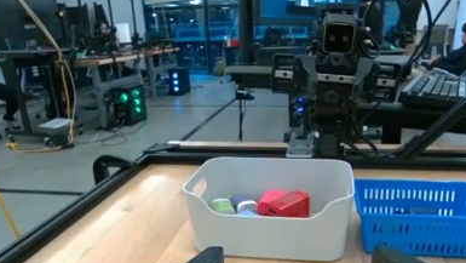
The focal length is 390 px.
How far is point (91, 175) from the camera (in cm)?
323.5
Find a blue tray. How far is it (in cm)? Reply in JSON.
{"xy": [432, 218], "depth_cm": 41.9}
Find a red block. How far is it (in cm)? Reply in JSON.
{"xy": [289, 205], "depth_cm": 48.6}
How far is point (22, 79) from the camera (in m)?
4.02
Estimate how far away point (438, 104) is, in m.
0.88
